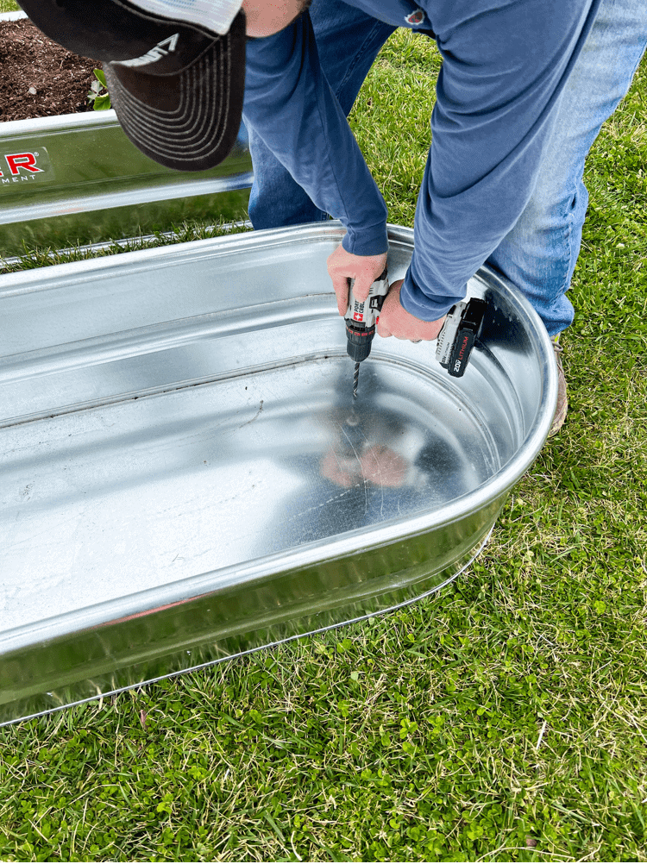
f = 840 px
Between the cap brim @ (185, 105) and the cordless drill @ (448, 336), the distance is 509 mm.
Of the cordless drill @ (448, 336) and the cap brim, the one sitting further away is the cordless drill.
